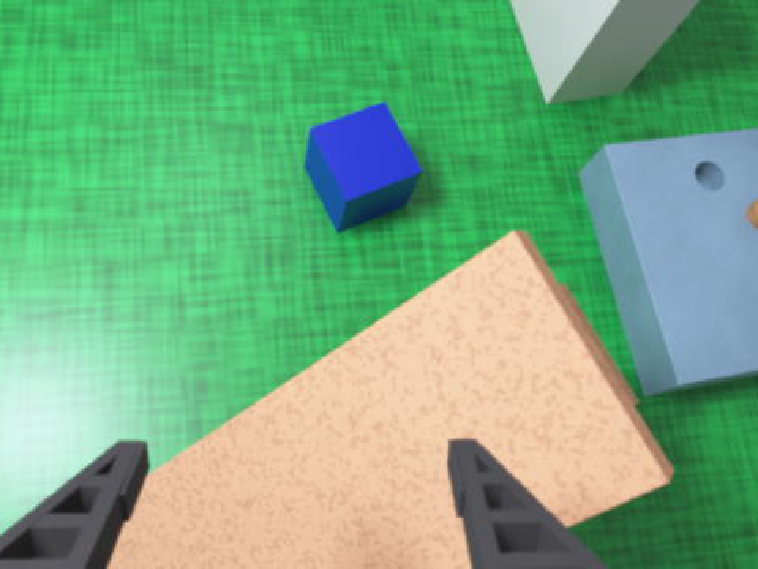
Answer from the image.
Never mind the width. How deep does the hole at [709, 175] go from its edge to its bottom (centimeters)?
1.4 cm

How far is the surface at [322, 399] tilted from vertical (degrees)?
48 deg

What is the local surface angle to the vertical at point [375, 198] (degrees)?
1 deg

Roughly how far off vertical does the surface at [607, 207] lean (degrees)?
0 deg

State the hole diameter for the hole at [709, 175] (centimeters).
1.9 cm

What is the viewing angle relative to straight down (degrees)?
20 deg

